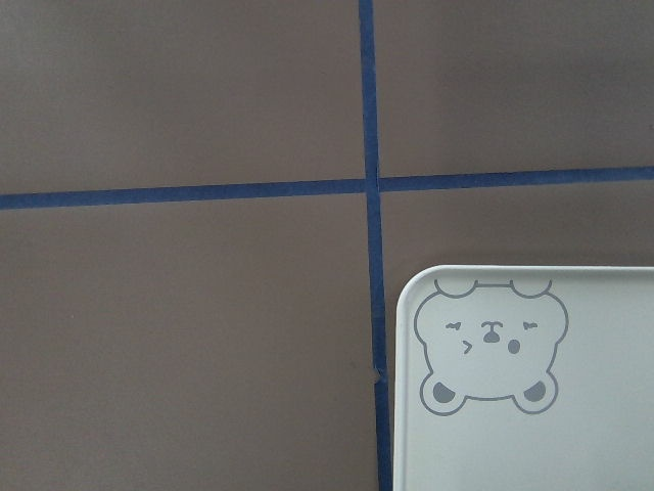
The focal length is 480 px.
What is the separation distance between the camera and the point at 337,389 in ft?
1.121

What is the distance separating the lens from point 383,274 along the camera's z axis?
1.115 ft

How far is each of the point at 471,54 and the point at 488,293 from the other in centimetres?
16.9

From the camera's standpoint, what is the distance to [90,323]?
332 millimetres

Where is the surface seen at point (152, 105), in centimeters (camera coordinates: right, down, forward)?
(-12.0, -9.8, 32.7)

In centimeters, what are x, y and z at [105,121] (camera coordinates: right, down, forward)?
(-15.2, -8.7, 32.6)

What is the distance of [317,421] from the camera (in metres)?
0.342

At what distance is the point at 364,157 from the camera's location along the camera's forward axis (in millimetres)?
335

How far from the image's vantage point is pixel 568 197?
34.3 cm

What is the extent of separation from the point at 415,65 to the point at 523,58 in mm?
78

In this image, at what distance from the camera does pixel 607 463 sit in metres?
0.352

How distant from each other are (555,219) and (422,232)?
0.097m

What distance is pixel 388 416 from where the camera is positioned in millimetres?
344

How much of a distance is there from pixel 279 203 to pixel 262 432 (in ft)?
0.539

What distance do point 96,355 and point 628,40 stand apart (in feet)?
1.445

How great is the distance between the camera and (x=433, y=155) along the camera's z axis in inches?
13.28

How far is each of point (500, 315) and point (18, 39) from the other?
0.386 m

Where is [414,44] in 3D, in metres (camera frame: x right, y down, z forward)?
(0.061, -0.143, 0.333)
